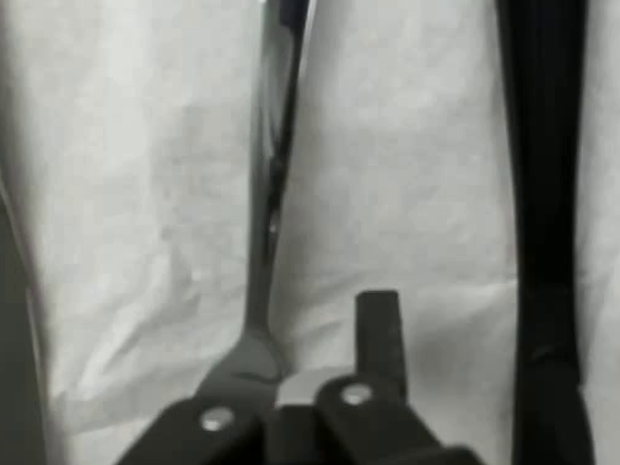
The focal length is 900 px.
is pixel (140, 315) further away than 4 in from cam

yes

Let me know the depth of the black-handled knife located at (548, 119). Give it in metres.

It's roughly 0.156 m from the lens.

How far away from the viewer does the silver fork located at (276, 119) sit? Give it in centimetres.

Depth: 16.3 cm.

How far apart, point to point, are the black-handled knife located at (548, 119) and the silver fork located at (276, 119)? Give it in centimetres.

Best guess: 4.8 cm.

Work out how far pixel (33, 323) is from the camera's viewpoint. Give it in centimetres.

Close to 17.8 cm.

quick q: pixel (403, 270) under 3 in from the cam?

no

